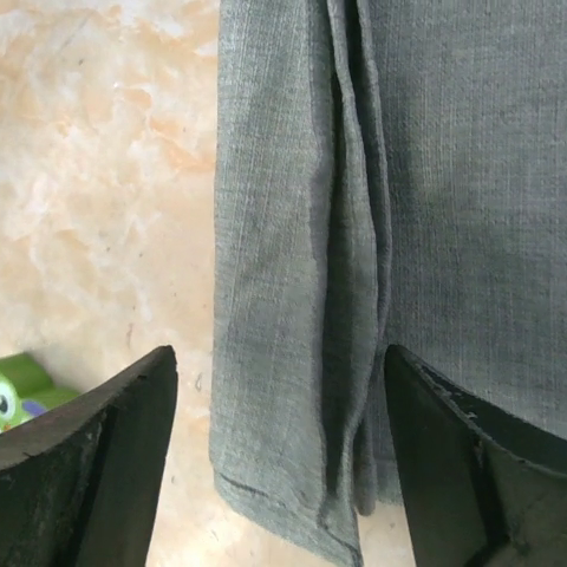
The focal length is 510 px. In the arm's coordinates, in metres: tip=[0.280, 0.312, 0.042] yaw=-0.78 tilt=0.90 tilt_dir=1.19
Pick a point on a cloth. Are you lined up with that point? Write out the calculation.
Cloth: at (504, 191)
Where the gripper would land if it went straight down: (294, 351)
Gap right in the picture ≈ 0.058 m
Gap up in the picture ≈ 0.048 m
Picture right, in the arm's axes = (cos(yaw), sin(yaw)) = (cos(-0.78), sin(-0.78)) = (0.711, -0.703)
Picture up, in the arm's axes = (-sin(yaw), cos(yaw)) = (0.703, 0.711)
Move = gap right · picture right + gap up · picture up = 0.058 · (0.711, -0.703) + 0.048 · (0.703, 0.711) = (0.075, -0.007) m
New position = tip + move = (0.280, 0.312) + (0.075, -0.007) = (0.355, 0.305) m
Length of the move = √(0.075² + (-0.007)²) = 0.075 m
Lined up (within 0.02 m)? 0.075 ≥ 0.02, so no
